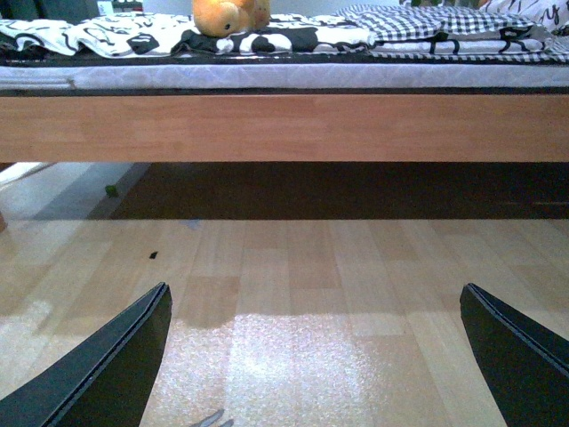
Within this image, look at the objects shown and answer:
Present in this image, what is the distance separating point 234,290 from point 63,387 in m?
0.839

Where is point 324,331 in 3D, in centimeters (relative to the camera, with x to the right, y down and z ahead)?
(8.8, 25.0, 77.4)

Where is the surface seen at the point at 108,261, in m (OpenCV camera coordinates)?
(-0.489, 0.125, 0.979)

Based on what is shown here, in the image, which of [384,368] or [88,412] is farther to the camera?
[384,368]

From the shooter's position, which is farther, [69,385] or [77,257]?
[77,257]

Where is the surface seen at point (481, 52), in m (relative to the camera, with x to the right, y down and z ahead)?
(0.478, -0.402, 0.852)

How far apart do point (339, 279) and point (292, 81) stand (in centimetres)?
50.7

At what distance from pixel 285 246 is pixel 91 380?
968mm

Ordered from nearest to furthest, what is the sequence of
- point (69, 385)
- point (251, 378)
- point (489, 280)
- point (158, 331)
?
point (69, 385)
point (158, 331)
point (251, 378)
point (489, 280)

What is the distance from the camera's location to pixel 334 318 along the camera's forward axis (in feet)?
2.651

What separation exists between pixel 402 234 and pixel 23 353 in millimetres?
989

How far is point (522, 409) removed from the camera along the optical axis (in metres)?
0.080

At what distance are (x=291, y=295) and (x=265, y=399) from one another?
0.926ft

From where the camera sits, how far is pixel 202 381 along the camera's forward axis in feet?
2.165

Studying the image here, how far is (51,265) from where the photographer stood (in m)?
0.968

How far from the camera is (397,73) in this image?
0.824 meters

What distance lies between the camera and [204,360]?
2.302 feet

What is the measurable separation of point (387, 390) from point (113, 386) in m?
0.671

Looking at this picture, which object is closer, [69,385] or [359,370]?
[69,385]

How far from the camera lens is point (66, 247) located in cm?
103.2

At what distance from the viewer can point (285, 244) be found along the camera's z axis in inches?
41.00

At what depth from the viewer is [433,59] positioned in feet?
2.777

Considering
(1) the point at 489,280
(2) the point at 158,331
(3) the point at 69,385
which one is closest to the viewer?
(3) the point at 69,385
